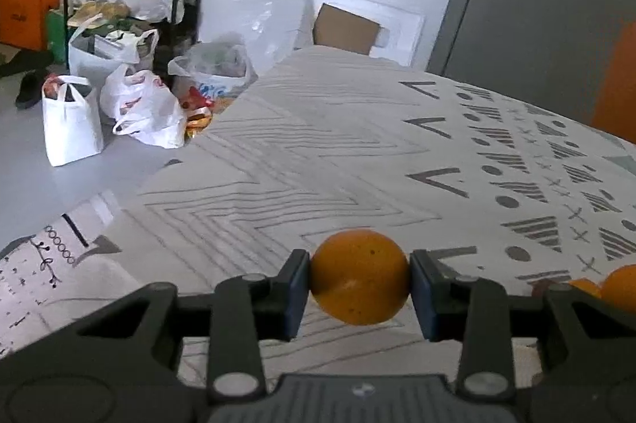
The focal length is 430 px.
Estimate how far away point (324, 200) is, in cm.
26.3
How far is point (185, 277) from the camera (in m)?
0.189
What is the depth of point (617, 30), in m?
1.518
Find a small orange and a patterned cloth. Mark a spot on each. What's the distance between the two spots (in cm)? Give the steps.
Small orange: at (358, 271), depth: about 13.2 cm
Patterned cloth: at (514, 193), depth: about 31.8 cm
Gap across the image: about 11.9 cm
Depth gap = 31.8 - 13.2 = 18.6 cm
Straight-line distance = sqrt(gap across the image^2 + depth gap^2) = sqrt(11.9^2 + 18.6^2) = 22.1 cm
